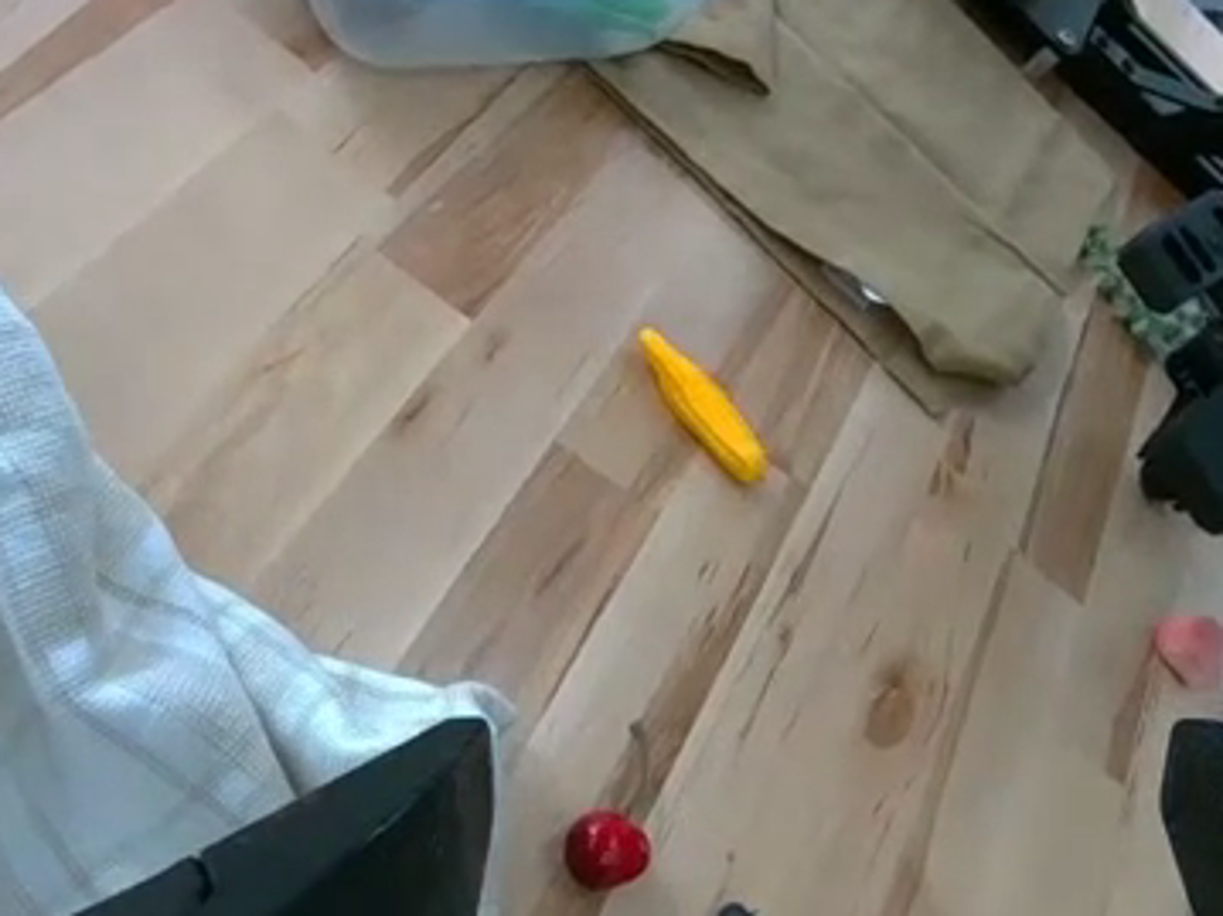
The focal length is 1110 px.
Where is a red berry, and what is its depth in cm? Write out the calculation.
Position in the image: (604, 846)
Edges: (563, 851), (648, 851)
Apparent span = 648 - 563 = 85 px
True span ≈ 2.4 cm
Distance = focal length · true span / apparent span = 1110 · 2.4 / 85 = 31.3 cm
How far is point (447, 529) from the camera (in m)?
0.340
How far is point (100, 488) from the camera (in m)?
0.246
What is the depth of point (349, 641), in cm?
31.3
